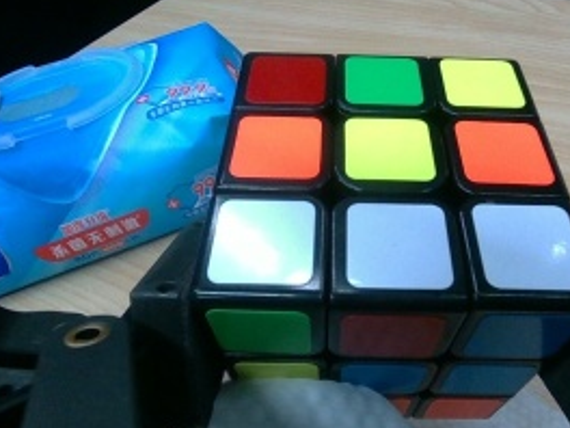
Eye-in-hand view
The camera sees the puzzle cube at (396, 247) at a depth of 0.07 m.
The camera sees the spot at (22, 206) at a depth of 0.24 m.
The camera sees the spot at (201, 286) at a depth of 0.07 m.
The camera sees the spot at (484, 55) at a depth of 0.33 m.
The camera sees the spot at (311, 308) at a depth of 0.07 m.
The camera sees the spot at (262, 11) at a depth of 0.46 m.
